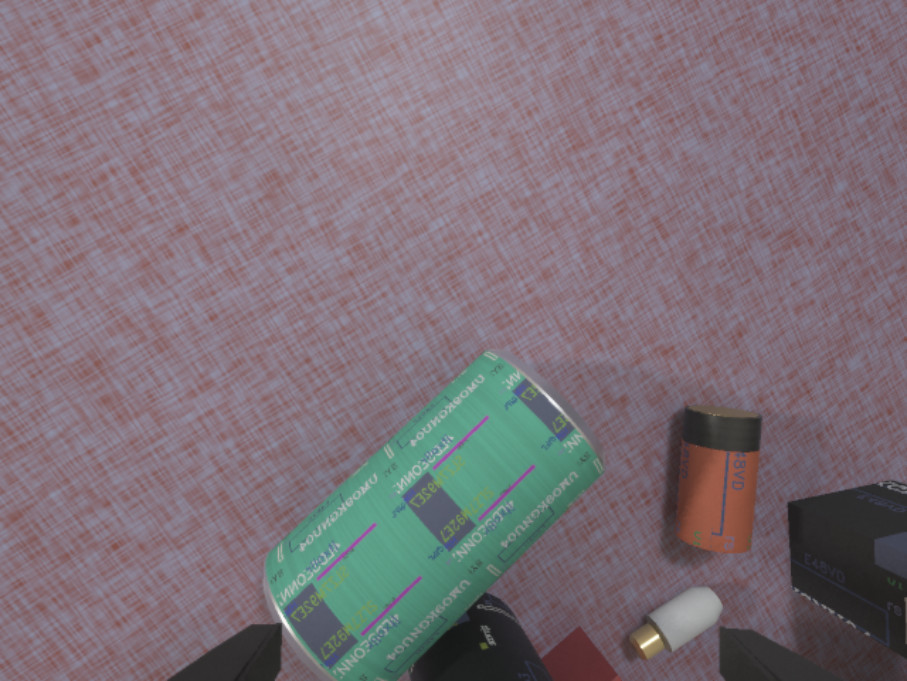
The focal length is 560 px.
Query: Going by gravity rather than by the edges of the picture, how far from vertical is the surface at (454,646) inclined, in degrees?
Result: 0°
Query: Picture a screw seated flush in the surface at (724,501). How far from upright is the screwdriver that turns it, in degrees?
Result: 25°
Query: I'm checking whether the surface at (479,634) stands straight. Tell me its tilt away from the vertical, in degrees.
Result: 0°
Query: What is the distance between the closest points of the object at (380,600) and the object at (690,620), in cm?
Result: 9.4 cm
